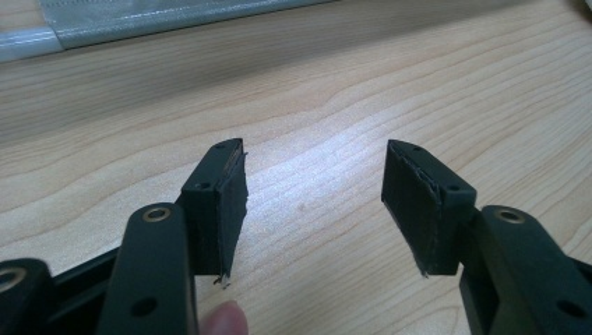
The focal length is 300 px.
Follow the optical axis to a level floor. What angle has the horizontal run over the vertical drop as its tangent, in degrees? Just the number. 29
